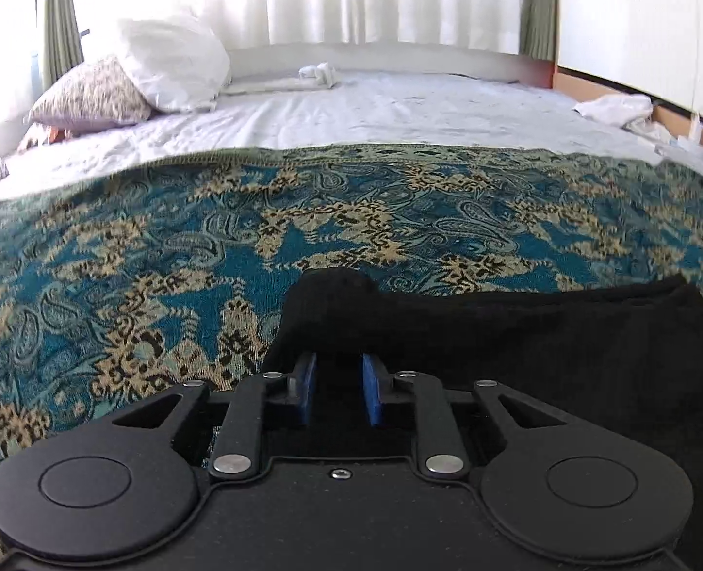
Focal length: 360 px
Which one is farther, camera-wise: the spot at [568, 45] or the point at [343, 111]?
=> the spot at [568, 45]
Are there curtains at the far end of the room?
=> Yes, there are curtains hanging at the far end of the room.
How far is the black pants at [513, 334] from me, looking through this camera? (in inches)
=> approx. 6.5 in
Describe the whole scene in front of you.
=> Your dark gripper, with blue pads on its jaws, is over a bed where a piece of black fabric lies on a teal and tan paisley cover. Beyond the cover is a pale sheet with pillows at the far left and some white cloth at the right. Light curtains and darker green drapes hang at the back.
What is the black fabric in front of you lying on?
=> A teal paisley-patterned cover
